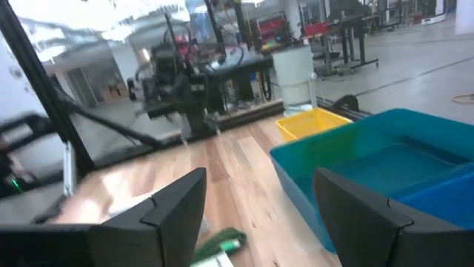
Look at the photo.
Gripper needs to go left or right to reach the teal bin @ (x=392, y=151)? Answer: Right
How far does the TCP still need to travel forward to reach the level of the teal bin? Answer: 29.0 cm
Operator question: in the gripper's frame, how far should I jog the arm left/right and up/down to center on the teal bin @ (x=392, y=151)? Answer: 26.4 cm to the right, then 11.9 cm down
